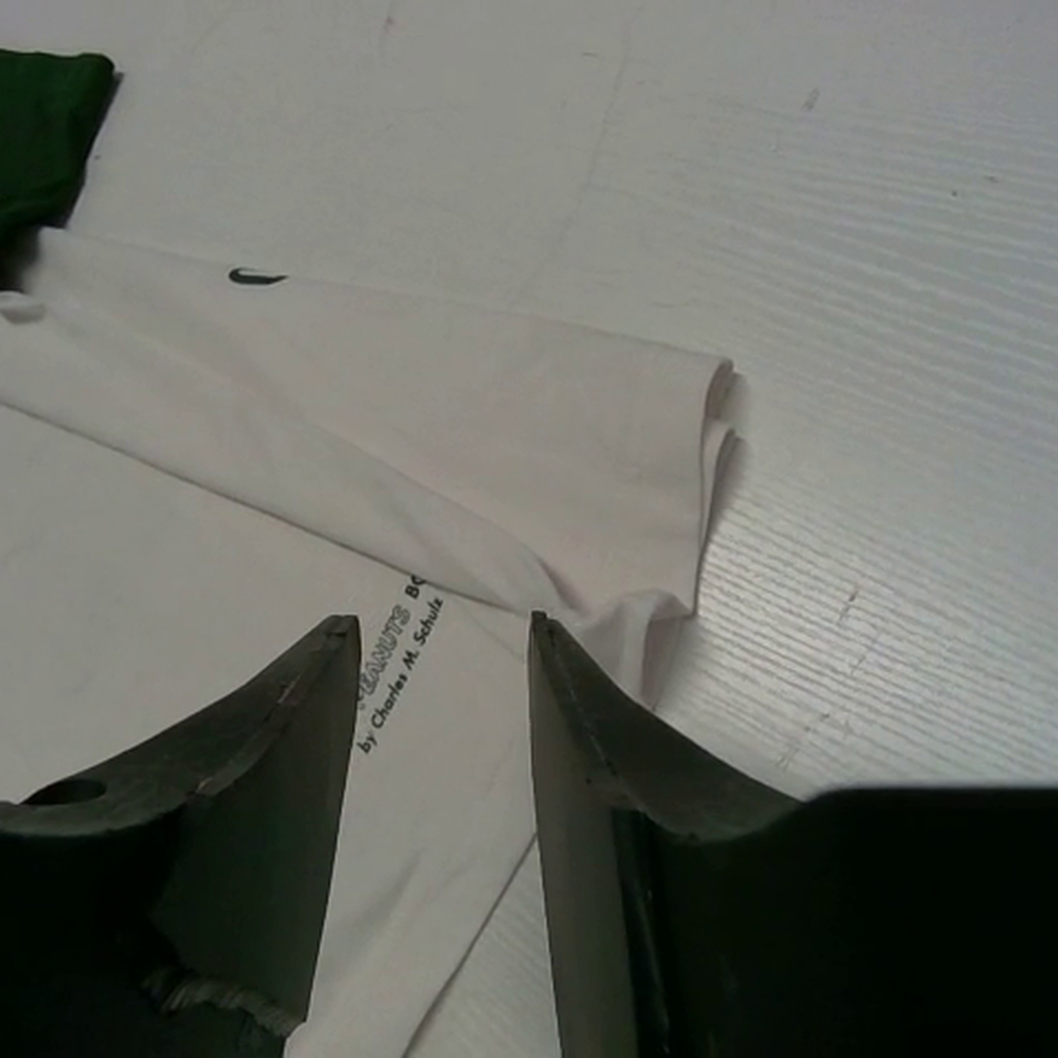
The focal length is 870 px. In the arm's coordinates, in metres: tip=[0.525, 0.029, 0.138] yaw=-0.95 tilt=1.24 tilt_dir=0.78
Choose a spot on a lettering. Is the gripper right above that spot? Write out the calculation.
Lettering: pixel (402, 682)
Spot straight below the gripper: (627, 715)
Error right in the image ~ -0.076 m
Error up in the image ~ 0.014 m
Image right, in the arm's axes = (cos(yaw), sin(yaw)) = (cos(-0.95), sin(-0.95)) = (0.582, -0.813)
Image up, in the arm's axes = (-sin(yaw), cos(yaw)) = (0.813, 0.582)
Move = error right * image right + error up * image up = -0.076 * (0.582, -0.813) + 0.014 * (0.813, 0.582) = (-0.033, 0.070) m
Target = tip + move = (0.525, 0.029) + (-0.033, 0.070) = (0.492, 0.099) m
Distance to move = sqrt((-0.033)**2 + 0.070**2) = 0.077 m
Lined up (within 0.02 m)? 0.077 >= 0.02, so no
